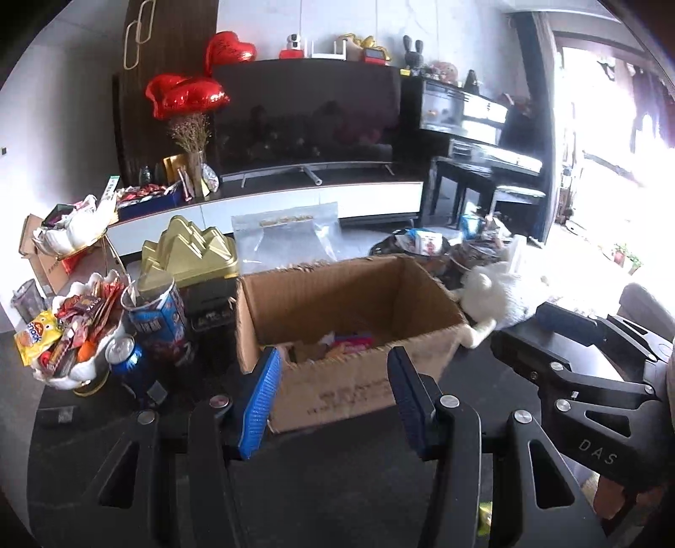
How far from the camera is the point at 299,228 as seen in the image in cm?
47.3

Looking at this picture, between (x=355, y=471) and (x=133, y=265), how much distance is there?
155.6cm

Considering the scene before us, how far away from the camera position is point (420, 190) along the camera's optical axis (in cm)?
149.9

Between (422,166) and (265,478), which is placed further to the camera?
(422,166)

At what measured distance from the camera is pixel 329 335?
1.271 feet

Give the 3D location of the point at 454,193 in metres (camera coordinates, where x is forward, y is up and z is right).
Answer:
(1.857, 0.758, 0.976)

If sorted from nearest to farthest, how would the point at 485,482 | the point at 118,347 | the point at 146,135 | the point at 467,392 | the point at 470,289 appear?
the point at 485,482
the point at 118,347
the point at 467,392
the point at 470,289
the point at 146,135

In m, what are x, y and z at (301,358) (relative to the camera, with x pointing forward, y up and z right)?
(0.375, -0.107, -0.049)

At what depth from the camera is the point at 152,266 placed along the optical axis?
37.9cm

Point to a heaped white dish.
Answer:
(72,337)

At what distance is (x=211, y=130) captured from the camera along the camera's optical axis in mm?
1168

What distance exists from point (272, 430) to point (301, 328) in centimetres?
15.8

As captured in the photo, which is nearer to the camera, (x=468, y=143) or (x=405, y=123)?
(x=468, y=143)

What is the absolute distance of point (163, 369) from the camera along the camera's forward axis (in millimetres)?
346

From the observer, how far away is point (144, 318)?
0.942 feet

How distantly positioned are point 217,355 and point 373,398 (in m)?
0.263

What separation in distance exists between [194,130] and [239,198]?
1.724 feet

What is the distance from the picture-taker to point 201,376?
355mm
